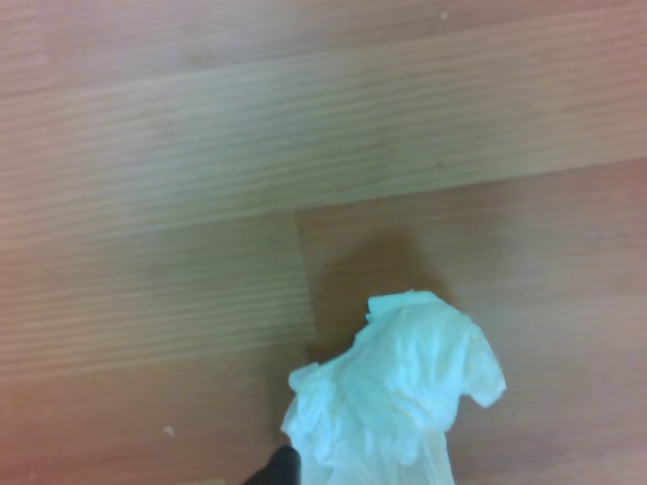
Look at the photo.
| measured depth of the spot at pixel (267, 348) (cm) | 16.9 |
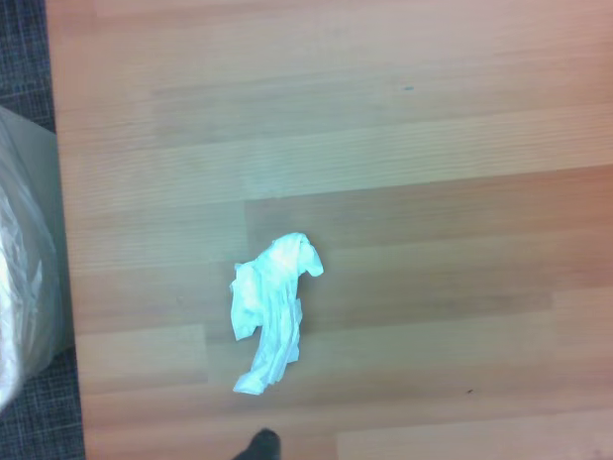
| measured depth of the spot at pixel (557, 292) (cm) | 43.3 |
